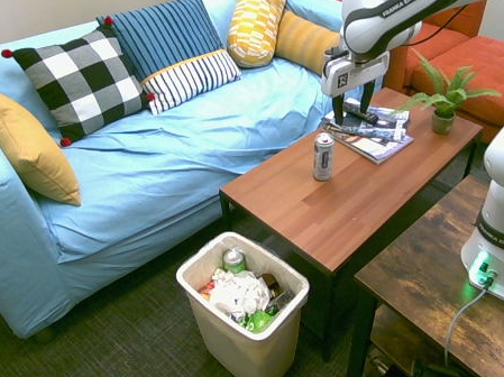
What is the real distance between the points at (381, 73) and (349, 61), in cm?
12.9
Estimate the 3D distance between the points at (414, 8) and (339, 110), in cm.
35.7
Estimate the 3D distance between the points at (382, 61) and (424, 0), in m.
0.332
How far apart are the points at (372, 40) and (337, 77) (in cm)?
17.6
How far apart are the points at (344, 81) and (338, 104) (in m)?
0.068
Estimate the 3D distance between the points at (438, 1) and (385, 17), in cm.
9.8
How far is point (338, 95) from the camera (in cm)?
103.0
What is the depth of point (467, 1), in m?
0.738
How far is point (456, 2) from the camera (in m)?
0.733
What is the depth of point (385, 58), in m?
1.073
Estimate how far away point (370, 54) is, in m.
0.844
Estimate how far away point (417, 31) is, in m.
0.908
